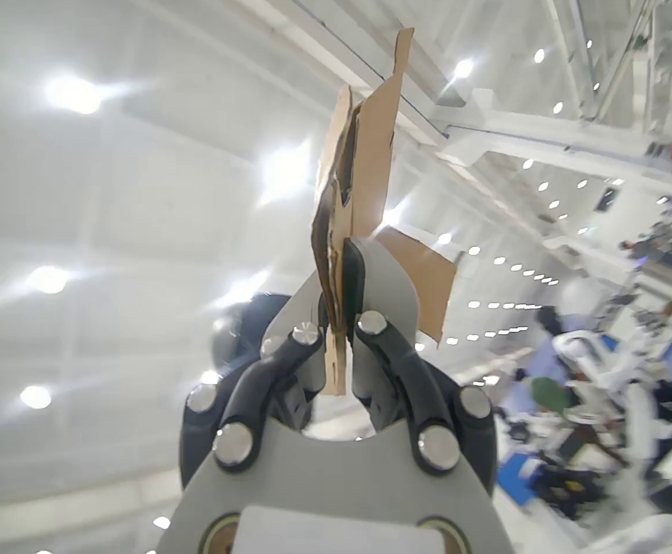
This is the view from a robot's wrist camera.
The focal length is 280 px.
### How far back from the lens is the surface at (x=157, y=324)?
324.1 cm

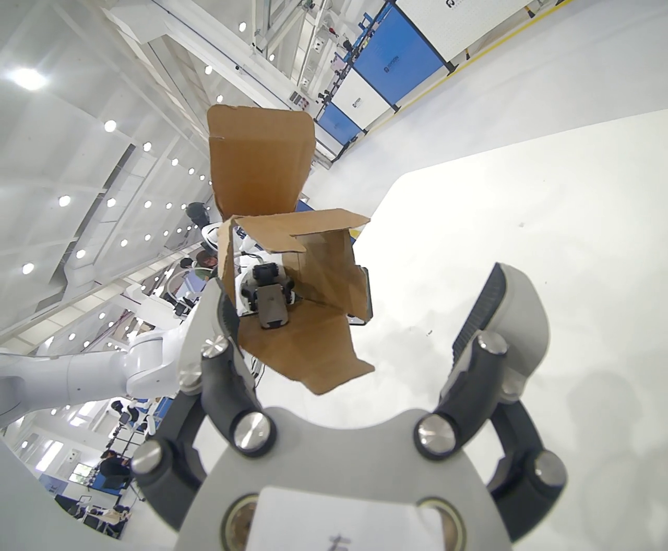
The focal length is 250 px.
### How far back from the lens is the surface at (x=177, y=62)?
392.8 cm

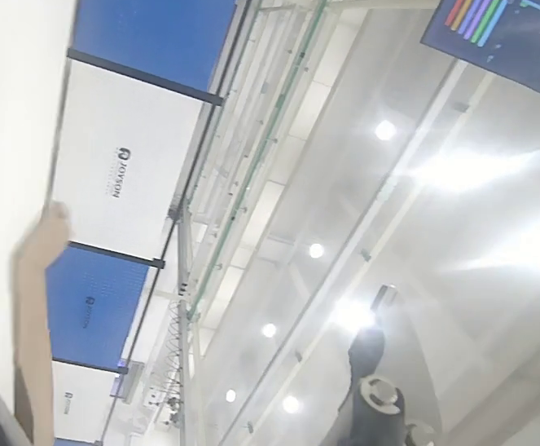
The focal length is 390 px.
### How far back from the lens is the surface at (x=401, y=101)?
498.3 cm

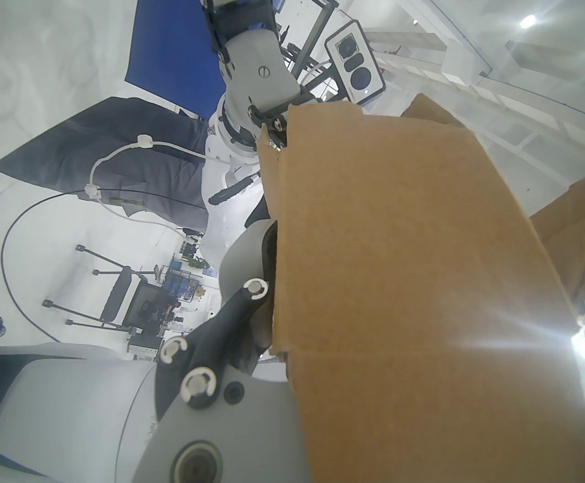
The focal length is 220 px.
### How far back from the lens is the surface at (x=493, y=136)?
444.6 cm

